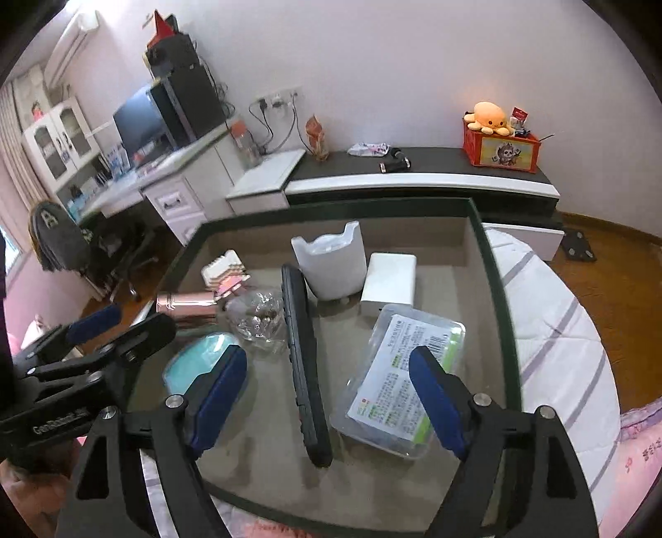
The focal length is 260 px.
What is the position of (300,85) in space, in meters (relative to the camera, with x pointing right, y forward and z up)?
(-0.122, 0.927, 0.927)

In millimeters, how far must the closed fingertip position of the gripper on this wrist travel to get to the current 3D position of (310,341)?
42

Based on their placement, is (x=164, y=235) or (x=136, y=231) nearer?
(x=136, y=231)

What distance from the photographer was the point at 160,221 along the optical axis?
75.54 inches

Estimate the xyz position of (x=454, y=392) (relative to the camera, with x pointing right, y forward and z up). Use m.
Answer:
(0.045, 0.076, -0.038)

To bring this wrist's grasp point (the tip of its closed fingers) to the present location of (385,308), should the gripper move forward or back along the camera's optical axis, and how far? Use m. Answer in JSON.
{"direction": "forward", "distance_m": 0.036}

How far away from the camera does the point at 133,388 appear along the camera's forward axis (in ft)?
0.533

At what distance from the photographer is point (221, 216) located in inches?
42.82

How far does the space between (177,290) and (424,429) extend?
0.243 meters

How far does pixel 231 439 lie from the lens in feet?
0.523

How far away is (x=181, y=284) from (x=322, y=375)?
16.9 centimetres

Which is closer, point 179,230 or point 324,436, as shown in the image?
point 324,436

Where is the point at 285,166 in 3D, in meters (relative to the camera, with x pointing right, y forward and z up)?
(-0.196, 1.122, 0.563)

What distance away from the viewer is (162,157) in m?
0.962

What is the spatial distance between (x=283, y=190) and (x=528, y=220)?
1055 millimetres

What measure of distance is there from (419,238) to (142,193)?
1240 millimetres

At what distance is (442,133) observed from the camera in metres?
0.969

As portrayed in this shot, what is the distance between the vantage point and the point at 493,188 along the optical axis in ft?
2.495

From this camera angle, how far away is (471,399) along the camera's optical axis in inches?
2.78

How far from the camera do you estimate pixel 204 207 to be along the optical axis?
0.973 m

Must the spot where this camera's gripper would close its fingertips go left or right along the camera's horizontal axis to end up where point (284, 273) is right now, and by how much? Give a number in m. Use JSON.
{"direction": "left", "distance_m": 0.033}

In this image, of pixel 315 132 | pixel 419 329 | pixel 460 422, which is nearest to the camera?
pixel 460 422

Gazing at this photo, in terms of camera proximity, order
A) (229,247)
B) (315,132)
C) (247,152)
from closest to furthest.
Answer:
1. (229,247)
2. (315,132)
3. (247,152)

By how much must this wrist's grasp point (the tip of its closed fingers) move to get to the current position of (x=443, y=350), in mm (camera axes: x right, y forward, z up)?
(69, 8, -3)

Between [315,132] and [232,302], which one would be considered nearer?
[232,302]

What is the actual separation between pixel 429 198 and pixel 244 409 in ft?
0.747

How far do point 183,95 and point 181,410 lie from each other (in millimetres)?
1242
